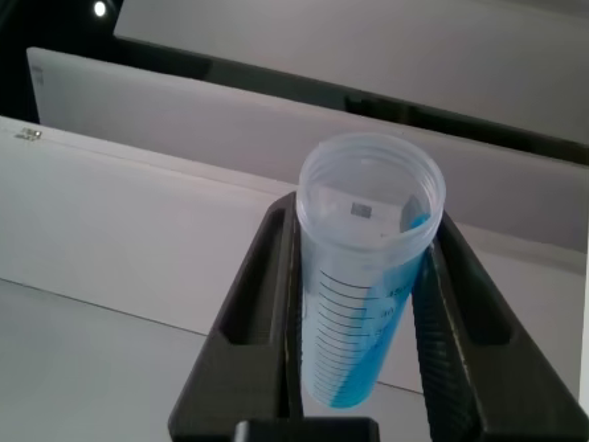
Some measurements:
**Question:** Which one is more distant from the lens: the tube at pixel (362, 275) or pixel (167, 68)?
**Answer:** pixel (167, 68)

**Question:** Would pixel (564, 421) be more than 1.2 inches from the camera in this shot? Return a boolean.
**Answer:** true

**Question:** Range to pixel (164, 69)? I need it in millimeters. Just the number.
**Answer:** 1514

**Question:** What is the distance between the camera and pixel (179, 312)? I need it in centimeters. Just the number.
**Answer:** 102.9

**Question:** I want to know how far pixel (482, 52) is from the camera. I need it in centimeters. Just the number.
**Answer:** 137.7

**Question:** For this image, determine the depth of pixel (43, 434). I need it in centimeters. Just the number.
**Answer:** 99.5

